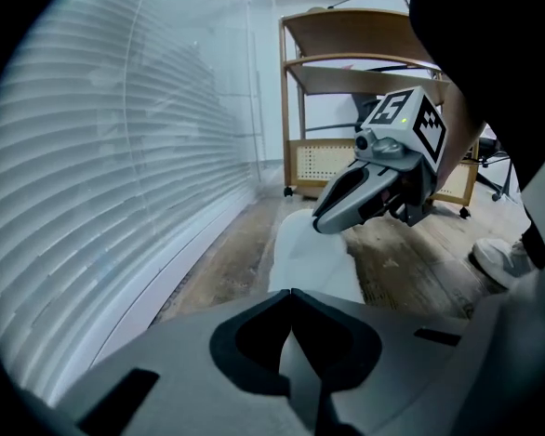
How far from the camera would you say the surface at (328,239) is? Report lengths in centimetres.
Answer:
14.8cm
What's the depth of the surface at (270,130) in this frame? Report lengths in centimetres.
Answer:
121.6cm
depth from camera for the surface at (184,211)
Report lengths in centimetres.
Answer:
30.9cm
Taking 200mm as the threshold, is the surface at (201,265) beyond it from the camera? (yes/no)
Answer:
yes
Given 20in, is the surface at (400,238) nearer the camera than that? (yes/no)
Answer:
yes
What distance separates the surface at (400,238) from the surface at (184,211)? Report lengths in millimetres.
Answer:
495mm
